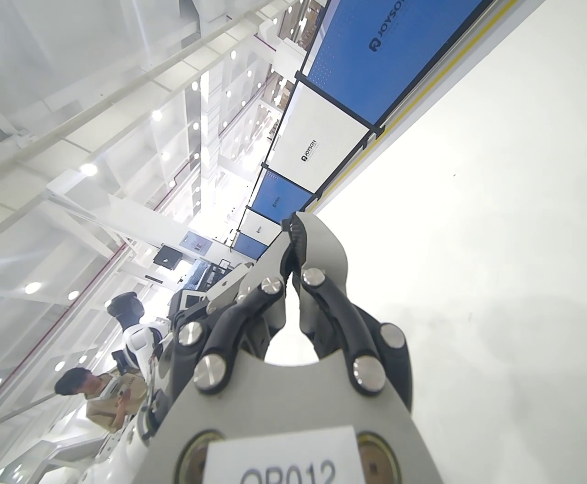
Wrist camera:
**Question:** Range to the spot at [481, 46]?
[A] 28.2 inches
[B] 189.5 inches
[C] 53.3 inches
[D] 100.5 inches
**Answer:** [C]

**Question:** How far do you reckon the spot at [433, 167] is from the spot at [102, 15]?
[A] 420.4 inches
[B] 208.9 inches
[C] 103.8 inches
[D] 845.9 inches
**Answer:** [B]

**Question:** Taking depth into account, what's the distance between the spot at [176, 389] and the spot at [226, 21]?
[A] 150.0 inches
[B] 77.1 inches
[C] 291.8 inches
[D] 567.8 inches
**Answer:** [C]

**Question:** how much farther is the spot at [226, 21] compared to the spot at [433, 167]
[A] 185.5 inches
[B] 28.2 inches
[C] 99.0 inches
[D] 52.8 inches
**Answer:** [A]

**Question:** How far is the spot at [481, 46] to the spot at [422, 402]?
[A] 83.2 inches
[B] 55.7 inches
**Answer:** [A]

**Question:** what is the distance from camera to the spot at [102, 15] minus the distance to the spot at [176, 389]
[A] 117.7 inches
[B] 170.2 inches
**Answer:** [A]

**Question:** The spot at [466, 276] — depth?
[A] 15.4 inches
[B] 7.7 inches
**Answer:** [B]

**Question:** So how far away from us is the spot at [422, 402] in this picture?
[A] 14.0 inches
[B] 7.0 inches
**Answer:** [B]

